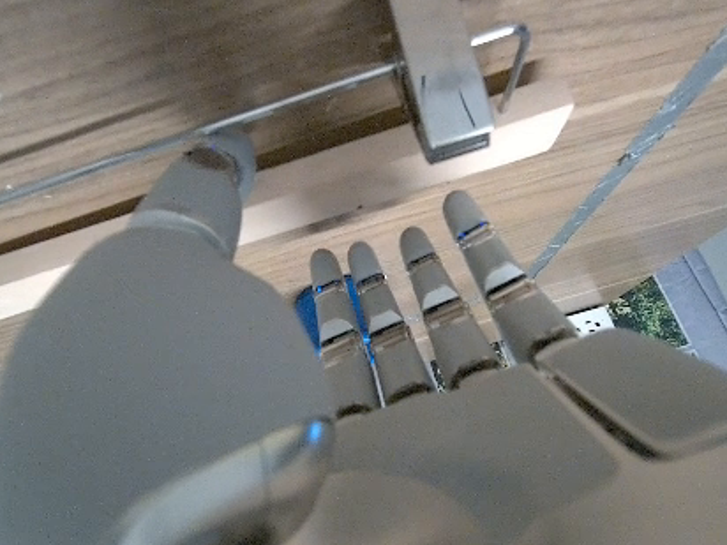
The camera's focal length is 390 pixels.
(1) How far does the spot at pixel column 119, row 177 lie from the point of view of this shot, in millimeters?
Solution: The camera is 142 millimeters from the spot at pixel column 119, row 177.
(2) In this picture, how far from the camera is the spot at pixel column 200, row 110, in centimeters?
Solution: The depth is 12.7 centimeters.
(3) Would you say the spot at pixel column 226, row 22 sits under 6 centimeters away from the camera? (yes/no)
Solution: no
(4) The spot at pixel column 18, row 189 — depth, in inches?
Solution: Roughly 5.2 inches.
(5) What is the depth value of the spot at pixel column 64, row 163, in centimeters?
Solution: It's about 13.0 centimeters away.
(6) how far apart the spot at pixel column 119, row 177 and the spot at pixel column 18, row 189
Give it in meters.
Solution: Close to 0.032 meters.
